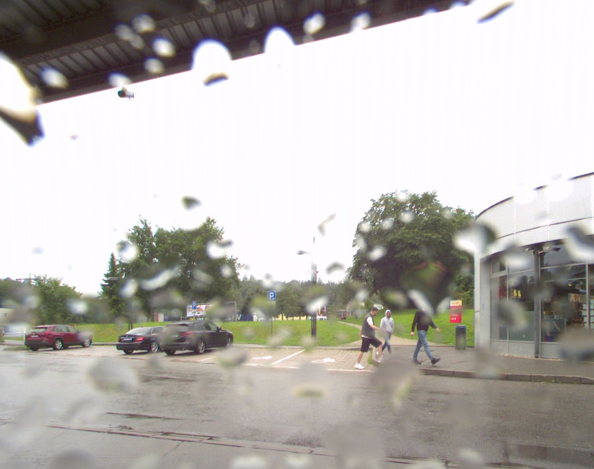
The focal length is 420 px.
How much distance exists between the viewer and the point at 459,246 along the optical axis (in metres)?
42.0

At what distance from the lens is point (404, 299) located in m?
44.3

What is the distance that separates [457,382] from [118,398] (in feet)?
23.6

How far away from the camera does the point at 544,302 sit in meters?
13.1

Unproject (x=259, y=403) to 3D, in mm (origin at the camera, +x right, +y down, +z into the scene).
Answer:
(-699, 3021, 7402)

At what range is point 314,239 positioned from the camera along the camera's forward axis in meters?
23.8

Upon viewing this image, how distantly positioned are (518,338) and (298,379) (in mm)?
8351

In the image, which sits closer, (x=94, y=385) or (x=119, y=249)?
(x=94, y=385)

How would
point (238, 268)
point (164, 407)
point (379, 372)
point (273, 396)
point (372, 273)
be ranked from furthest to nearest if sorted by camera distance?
point (238, 268)
point (372, 273)
point (379, 372)
point (273, 396)
point (164, 407)

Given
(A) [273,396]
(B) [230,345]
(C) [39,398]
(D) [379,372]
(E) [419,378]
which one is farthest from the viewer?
(B) [230,345]

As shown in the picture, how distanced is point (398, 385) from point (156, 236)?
5374 cm

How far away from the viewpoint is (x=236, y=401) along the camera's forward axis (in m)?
7.60

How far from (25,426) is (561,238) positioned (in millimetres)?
13798

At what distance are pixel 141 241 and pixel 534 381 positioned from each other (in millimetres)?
53652

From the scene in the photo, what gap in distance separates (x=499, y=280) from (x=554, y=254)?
7.06 ft

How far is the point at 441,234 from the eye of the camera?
4733cm

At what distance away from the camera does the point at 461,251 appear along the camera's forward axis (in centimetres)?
4067

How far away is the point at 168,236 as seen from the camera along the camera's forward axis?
52.3 m

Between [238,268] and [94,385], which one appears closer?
[94,385]

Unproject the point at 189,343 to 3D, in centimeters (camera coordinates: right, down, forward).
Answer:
(-502, 505, 1979)

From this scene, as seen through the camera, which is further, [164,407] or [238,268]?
[238,268]

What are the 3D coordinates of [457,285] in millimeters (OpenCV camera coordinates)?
(15828, 4900, 40412)

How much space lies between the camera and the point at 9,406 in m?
7.83
